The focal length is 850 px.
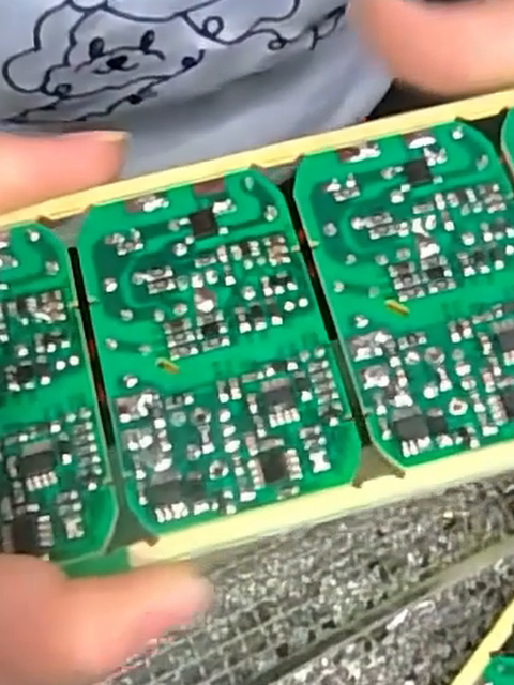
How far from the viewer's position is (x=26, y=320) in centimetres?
14.7

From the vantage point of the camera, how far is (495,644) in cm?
21.1

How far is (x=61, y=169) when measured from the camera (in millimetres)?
152

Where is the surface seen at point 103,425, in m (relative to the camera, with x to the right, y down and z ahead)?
(-0.025, 0.014, 0.139)

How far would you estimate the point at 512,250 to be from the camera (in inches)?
5.79

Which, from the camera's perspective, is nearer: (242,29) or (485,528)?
(485,528)

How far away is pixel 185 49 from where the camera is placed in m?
0.296

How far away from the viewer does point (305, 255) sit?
0.488 ft

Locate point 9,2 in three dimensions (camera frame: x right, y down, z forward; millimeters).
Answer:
(-72, -99, 248)

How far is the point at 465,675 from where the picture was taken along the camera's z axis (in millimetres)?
208

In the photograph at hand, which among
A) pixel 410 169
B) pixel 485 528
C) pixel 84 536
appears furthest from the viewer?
pixel 485 528

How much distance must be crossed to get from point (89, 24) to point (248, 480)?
0.615 ft

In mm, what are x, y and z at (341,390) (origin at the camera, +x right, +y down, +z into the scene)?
(14, 8, 139)

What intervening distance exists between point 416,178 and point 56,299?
0.223ft

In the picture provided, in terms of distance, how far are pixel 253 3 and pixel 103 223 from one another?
0.169 metres

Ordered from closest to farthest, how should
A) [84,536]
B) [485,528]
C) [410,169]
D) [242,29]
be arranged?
[84,536], [410,169], [485,528], [242,29]

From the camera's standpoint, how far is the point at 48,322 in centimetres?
14.7

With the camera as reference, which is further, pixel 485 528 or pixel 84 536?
pixel 485 528

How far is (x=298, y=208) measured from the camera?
15.2cm

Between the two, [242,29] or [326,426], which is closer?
[326,426]

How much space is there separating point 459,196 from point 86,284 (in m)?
0.068

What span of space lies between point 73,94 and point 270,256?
17.5cm
